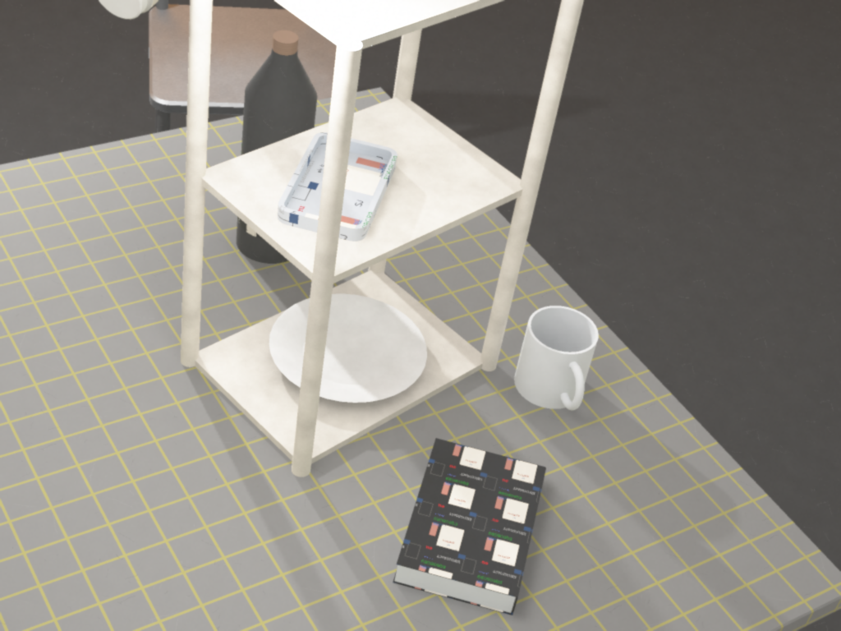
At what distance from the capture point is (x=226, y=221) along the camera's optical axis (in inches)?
71.68

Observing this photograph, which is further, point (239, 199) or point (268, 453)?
point (268, 453)

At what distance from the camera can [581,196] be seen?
11.843ft

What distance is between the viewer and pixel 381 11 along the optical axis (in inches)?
47.39

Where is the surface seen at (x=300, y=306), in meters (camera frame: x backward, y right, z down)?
(-1.675, -0.149, -0.011)

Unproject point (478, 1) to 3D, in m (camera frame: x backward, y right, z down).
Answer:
(-1.243, 0.053, -0.288)

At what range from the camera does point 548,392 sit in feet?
5.311

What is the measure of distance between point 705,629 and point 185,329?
26.27 inches

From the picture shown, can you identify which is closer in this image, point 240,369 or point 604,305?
point 240,369

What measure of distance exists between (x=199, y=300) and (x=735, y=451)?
1.736 metres

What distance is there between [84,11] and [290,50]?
8.471ft

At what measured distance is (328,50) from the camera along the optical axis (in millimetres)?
3106

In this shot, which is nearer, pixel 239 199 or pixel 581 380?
pixel 239 199

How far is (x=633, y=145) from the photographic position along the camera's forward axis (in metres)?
3.831

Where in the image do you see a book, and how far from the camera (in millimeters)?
[471, 527], 1440 millimeters

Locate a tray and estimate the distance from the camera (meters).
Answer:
[359, 192], 1.441 meters

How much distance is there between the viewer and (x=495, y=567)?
1.404 m

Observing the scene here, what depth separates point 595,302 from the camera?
3.286 meters

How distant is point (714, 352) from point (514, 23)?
4.967ft
